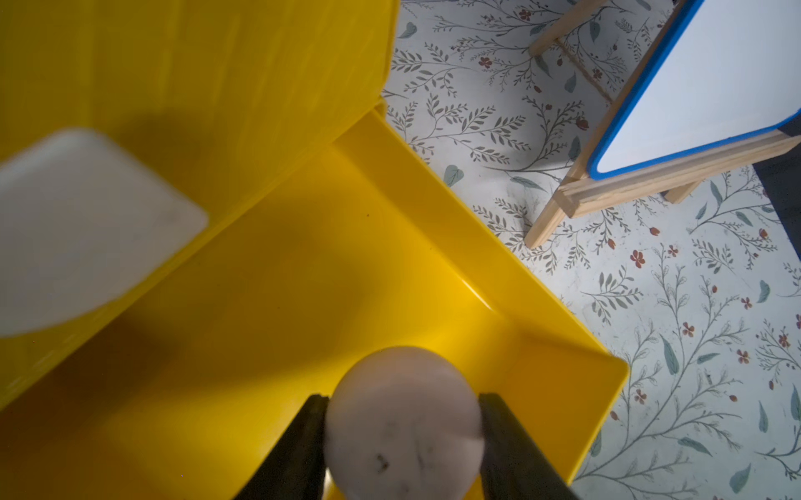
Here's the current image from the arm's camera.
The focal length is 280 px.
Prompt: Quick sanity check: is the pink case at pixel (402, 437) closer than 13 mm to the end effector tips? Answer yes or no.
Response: no

